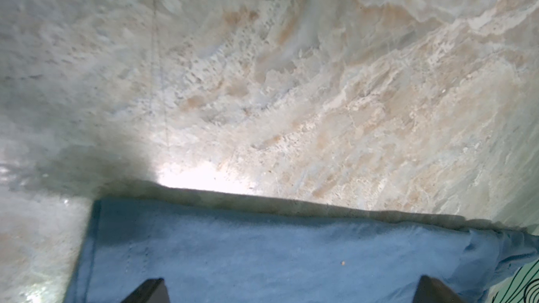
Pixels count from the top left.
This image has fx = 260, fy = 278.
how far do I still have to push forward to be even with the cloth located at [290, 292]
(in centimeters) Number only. 5.5
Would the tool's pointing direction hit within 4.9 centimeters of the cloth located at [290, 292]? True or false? False
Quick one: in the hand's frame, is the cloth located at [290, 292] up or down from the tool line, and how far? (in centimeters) down by 8.2
